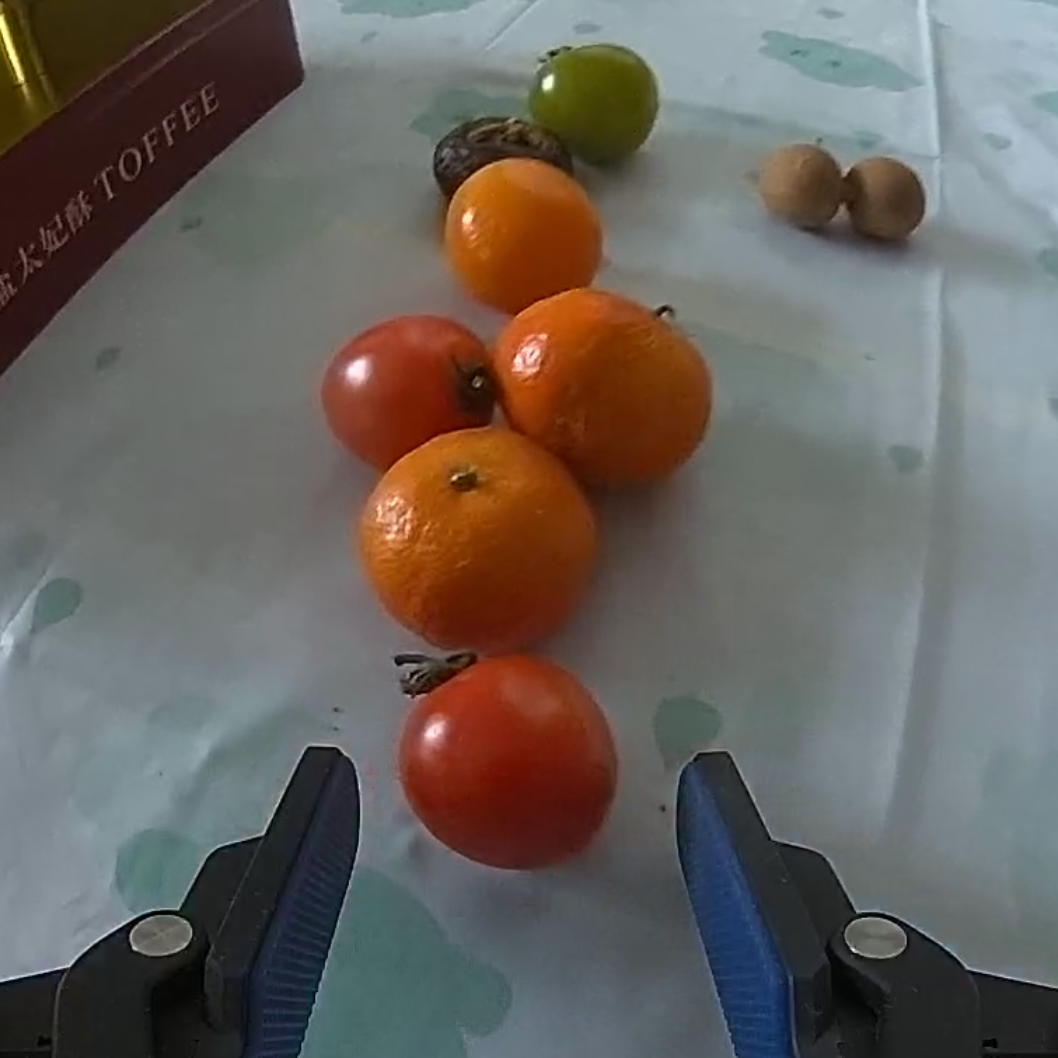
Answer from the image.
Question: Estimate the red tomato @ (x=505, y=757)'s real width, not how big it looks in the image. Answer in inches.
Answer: Around 1.1 inches

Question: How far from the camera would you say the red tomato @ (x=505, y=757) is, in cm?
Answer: Around 11.1 centimeters

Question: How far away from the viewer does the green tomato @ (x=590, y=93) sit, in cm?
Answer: Around 21.1 centimeters

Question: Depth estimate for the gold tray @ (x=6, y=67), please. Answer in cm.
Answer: Around 30.5 centimeters

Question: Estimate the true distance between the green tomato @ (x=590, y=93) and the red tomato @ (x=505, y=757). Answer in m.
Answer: Around 0.182 meters

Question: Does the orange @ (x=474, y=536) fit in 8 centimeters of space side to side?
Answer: Yes

